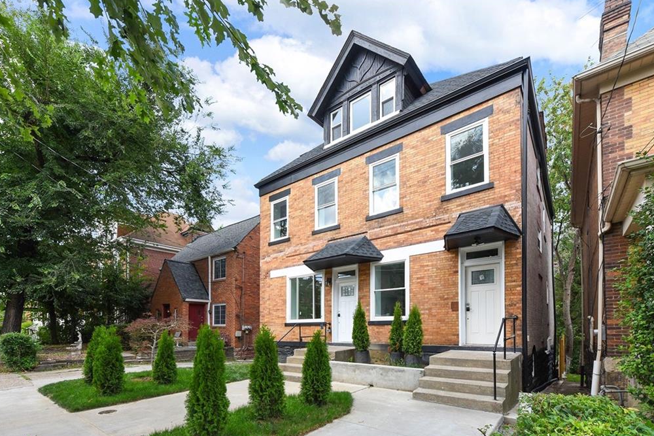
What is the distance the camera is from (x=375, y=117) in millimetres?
12218

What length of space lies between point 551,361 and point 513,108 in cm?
922

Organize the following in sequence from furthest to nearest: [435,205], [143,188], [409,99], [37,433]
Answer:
1. [143,188]
2. [409,99]
3. [435,205]
4. [37,433]

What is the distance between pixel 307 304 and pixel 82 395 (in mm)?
6751

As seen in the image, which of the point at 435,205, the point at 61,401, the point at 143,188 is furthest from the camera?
the point at 143,188

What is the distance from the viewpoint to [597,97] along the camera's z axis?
7.91 meters

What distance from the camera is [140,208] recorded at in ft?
58.3

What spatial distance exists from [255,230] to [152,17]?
58.0 ft

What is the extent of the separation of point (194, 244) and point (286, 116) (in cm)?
2340

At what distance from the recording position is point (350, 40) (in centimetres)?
1287

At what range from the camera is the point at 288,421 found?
19.7ft

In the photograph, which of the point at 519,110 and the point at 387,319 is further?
the point at 387,319

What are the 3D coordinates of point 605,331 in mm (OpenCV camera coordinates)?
(5140, 2096, 7307)

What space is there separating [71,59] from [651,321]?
1782 cm

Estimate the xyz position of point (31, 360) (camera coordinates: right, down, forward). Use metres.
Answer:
(-10.16, 4.90, 13.52)

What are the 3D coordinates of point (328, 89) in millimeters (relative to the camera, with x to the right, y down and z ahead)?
(56, -4411, 13523)

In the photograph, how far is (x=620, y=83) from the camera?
7.50m

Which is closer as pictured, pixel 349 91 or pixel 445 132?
pixel 445 132

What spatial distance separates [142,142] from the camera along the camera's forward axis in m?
16.8

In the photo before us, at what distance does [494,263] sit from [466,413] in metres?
3.63

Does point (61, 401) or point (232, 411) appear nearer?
point (232, 411)

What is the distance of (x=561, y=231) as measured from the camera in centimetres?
2285

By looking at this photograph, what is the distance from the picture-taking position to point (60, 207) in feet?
52.5
